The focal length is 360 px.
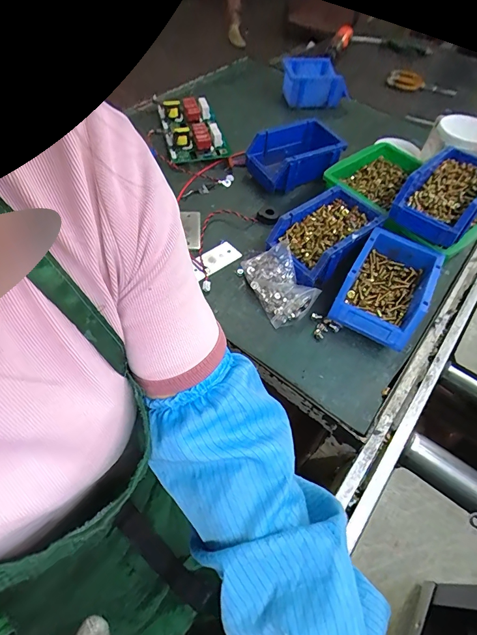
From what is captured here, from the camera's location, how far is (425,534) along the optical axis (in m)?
0.40

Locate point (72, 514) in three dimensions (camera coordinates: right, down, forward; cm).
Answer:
(-14.0, 16.5, 30.5)

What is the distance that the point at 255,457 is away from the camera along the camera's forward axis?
0.853ft

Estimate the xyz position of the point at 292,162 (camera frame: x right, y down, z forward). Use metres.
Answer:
(0.094, -0.269, 0.630)

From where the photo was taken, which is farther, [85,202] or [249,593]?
[249,593]

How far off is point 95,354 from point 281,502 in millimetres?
164

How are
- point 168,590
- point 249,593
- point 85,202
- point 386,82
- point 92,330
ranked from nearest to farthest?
point 85,202, point 92,330, point 249,593, point 168,590, point 386,82

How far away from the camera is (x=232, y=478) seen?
0.26 meters

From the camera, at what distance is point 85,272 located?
0.640ft

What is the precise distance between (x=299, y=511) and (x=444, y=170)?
1.798 feet

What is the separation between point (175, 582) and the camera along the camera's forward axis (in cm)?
42.2

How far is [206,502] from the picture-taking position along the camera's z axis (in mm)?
265

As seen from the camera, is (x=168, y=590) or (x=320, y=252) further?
(x=320, y=252)

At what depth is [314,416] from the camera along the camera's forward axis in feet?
1.53

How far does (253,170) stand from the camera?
2.222 feet

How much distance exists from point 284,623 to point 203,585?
0.32 metres

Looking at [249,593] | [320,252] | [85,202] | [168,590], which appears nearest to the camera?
[85,202]

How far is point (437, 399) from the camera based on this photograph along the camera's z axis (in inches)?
30.80

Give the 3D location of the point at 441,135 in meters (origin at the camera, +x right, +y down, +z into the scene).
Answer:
(0.337, -0.303, 0.603)

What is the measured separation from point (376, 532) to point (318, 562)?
8.29 inches

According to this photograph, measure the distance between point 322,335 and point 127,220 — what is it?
364 mm

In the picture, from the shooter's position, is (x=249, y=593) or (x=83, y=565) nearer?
(x=249, y=593)

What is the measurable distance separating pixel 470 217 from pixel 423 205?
0.210 ft
